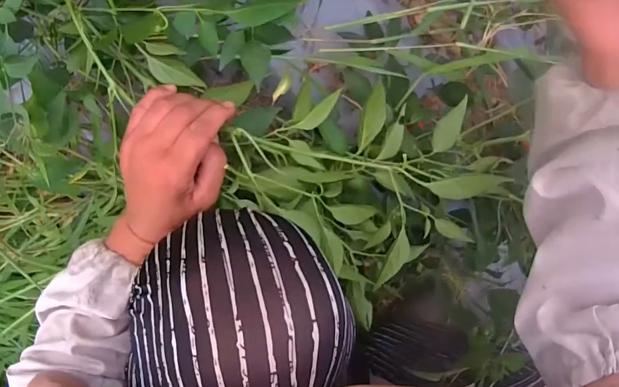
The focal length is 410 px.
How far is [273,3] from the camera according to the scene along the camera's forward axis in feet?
0.96

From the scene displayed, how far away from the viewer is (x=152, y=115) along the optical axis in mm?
300

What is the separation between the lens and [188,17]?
30.9cm

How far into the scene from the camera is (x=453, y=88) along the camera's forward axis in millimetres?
459

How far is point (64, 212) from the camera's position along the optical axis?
0.45 m

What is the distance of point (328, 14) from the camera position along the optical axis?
0.47 metres

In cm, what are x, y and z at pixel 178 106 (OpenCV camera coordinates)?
(-10.2, -6.7, 30.1)

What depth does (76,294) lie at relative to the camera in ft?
0.97

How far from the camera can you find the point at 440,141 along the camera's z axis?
418 millimetres

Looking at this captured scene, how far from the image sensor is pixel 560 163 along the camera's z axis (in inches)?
9.21

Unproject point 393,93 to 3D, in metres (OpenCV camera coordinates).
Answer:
(0.102, -0.121, 0.478)

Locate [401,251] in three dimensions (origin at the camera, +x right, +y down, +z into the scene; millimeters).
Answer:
(83, 52, 360)
